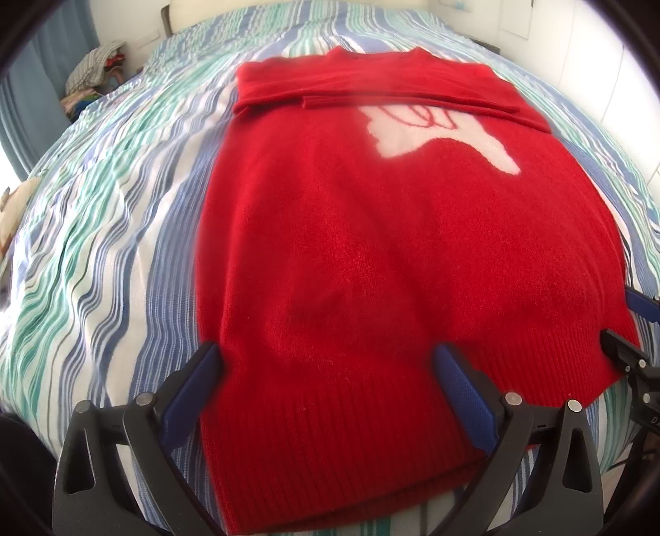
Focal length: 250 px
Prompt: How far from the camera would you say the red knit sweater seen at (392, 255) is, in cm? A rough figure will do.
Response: 11 cm

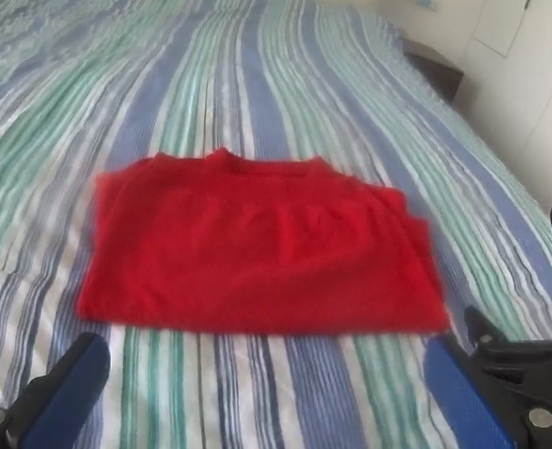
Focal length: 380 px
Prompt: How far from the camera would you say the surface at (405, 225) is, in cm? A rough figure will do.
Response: 45 cm

